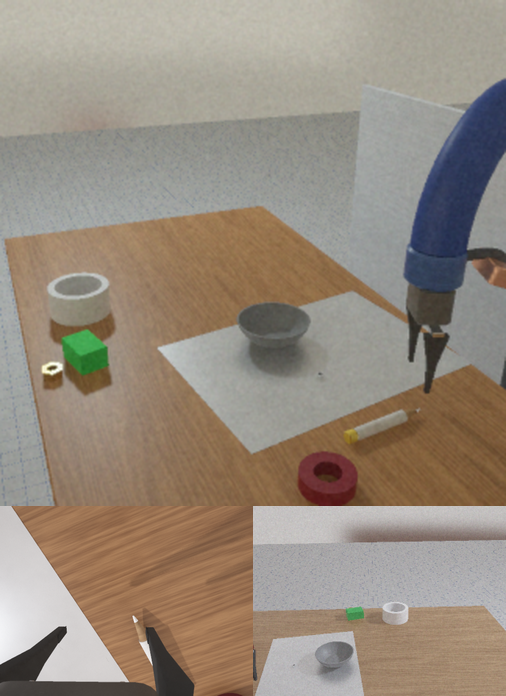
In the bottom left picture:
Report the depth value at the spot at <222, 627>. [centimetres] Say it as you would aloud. Twenty-one centimetres.
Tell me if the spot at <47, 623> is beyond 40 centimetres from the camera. No.
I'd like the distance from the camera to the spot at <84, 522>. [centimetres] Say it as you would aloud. Seventeen centimetres.
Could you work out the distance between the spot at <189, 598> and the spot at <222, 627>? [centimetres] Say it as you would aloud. Five centimetres.
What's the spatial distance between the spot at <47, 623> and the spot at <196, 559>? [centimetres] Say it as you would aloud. Seventeen centimetres.
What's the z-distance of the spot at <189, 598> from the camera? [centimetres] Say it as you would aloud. Twenty centimetres.
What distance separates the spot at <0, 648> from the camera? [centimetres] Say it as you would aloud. Twenty-one centimetres.
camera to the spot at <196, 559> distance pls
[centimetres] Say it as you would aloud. Eighteen centimetres.
